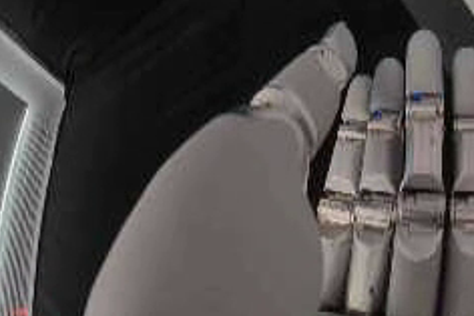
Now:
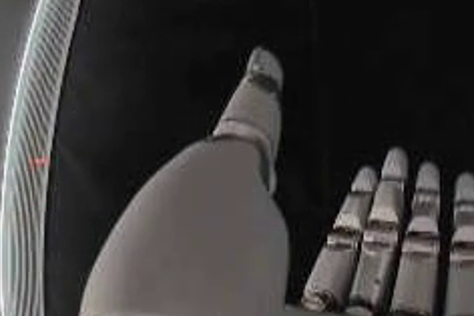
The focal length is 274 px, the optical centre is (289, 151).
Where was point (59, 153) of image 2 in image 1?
[41, 305]
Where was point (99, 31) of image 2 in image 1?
[75, 184]
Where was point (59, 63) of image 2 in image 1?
[36, 213]
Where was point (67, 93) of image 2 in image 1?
[47, 244]
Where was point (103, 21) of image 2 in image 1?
[78, 174]
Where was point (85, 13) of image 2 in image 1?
[60, 162]
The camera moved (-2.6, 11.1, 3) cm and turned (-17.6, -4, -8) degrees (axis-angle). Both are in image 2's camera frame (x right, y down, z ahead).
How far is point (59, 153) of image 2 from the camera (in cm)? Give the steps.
Same point in image 1: (41, 305)
Lens distortion: too large to triangulate
Depth by eye ≈ 103.7 cm
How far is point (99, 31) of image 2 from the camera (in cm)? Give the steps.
Same point in image 1: (75, 184)
Lens distortion: too large to triangulate
Depth by eye ≈ 108.6 cm
